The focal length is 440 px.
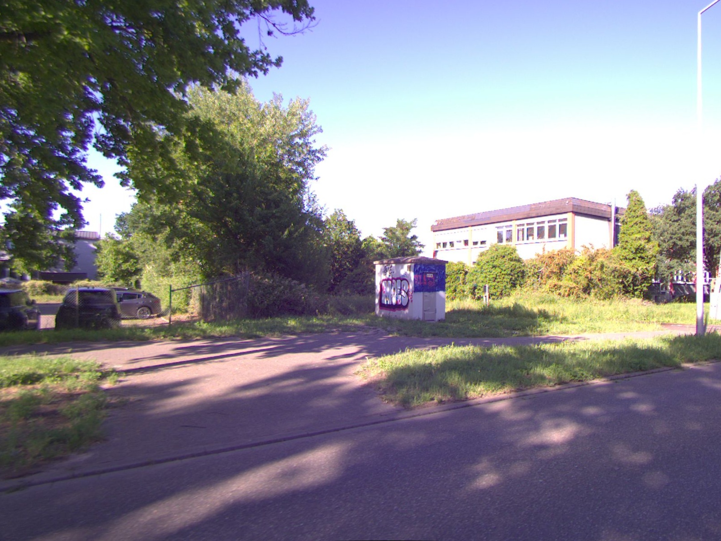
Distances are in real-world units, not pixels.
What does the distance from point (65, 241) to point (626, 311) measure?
202ft

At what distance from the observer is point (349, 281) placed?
51.2 meters

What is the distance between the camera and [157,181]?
7.52 m

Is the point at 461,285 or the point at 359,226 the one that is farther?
the point at 359,226

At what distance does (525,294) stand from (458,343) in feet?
65.2

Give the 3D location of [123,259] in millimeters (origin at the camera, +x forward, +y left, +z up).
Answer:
(52884, 27025, 1188)

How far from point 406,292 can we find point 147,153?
11.1 m

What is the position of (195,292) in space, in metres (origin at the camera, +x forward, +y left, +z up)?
(27.34, 9.84, -1.28)

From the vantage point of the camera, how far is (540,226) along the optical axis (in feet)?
151

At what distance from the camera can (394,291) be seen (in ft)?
60.2

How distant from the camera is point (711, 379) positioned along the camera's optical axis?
21.7 feet

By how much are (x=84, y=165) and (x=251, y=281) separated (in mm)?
6877

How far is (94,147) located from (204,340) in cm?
439

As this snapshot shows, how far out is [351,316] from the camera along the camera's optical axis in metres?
16.3

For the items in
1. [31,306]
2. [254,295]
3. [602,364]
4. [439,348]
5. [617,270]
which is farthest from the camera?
[617,270]

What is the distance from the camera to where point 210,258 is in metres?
23.0

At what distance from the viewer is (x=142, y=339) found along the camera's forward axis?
10.5 meters

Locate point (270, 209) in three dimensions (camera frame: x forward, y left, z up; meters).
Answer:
(20.41, 4.04, 2.64)

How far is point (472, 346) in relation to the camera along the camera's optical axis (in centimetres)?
903

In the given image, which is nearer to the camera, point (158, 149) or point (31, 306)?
point (158, 149)

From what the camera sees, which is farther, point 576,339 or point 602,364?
point 576,339

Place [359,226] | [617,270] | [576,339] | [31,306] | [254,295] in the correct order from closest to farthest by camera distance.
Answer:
[576,339], [31,306], [254,295], [617,270], [359,226]

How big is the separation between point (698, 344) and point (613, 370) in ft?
13.1
